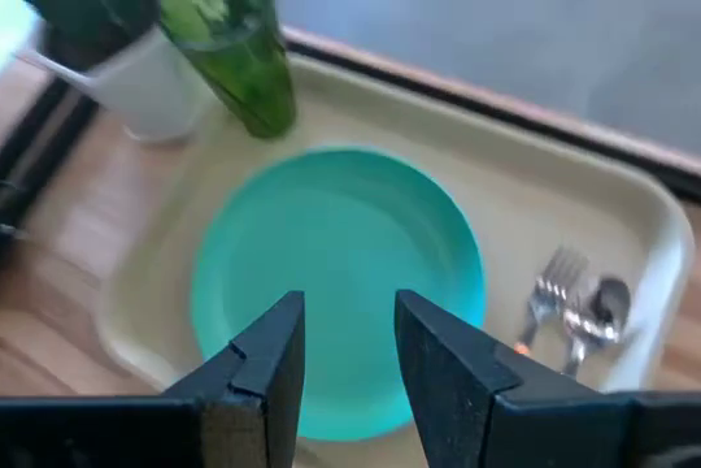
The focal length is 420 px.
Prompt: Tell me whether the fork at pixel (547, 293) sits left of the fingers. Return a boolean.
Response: False

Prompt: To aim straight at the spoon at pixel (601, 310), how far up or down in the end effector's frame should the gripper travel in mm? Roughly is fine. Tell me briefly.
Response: Move 113 mm down.

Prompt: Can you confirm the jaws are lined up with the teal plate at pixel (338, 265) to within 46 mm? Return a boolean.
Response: False

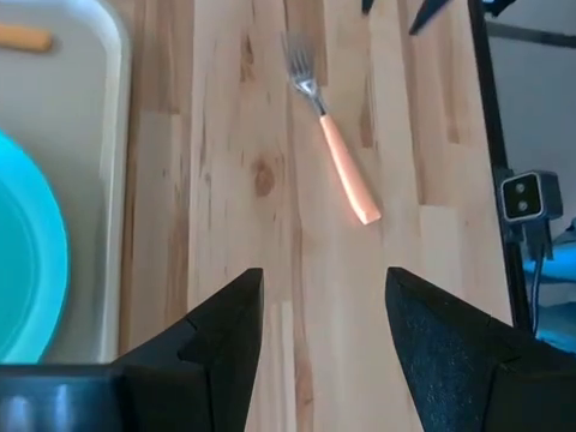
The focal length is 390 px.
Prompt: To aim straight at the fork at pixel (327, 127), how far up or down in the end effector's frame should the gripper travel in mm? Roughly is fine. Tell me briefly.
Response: Move 10 mm up.

